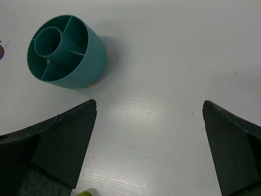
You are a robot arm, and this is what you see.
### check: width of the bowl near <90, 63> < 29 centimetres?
yes

